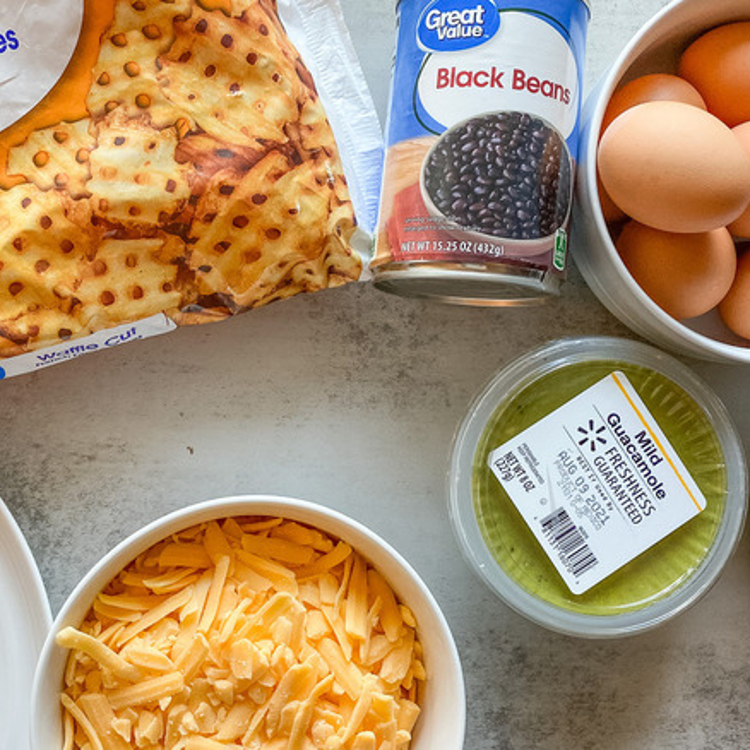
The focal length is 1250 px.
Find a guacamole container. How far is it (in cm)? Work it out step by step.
Pixel: (596, 485)
Edges: (514, 362), (678, 612)
Span in the image = sqrt((678 - 514)**2 + (612 - 362)**2) = 299 px
Actual span ~ 11.8 cm
Distance = focal length * actual span / span in the image = 1250 * 11.8 / 299 = 49.3 cm
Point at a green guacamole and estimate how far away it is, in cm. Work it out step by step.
Pixel: (646, 565)
Edges: (485, 541), (718, 442)
Span in the image = sqrt((718 - 485)**2 + (541 - 442)**2) = 253 px
Actual span ~ 10.1 cm
Distance = focal length * actual span / span in the image = 1250 * 10.1 / 253 = 49.9 cm
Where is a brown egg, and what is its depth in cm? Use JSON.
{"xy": [675, 166], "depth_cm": 43.4}
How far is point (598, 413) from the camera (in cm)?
49.2
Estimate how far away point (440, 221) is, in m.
0.464
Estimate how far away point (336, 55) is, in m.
0.518
